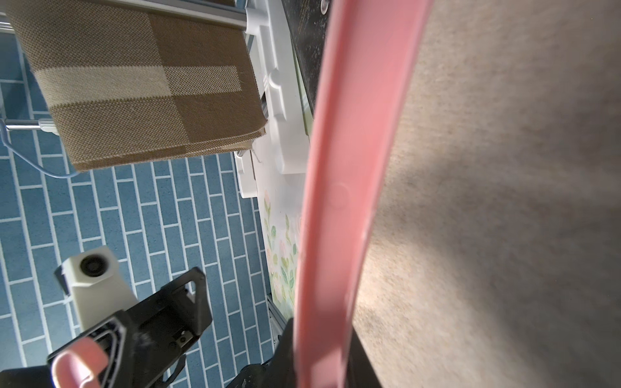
Tell me how far into the scene pixel (428, 232) sits, measured from the camera. Answer: Pixel (428, 232) sits about 14.1 centimeters away.
Say whether pixel (503, 116) is located less than 6 centimeters from the camera that shot this. True or false? Answer: False.
For this image, is pixel (512, 147) less than 5 centimeters away from the camera? True or false? Answer: False.
Looking at this photo, would you say pixel (559, 295) is nearer to the camera than pixel (437, 281)? True or false? Answer: True.
I want to know how far pixel (549, 83) is from the camera. Answer: Maybe 8.9 centimeters.
What depth does the camera see pixel (540, 182) at? Answer: 9.3 centimeters from the camera.
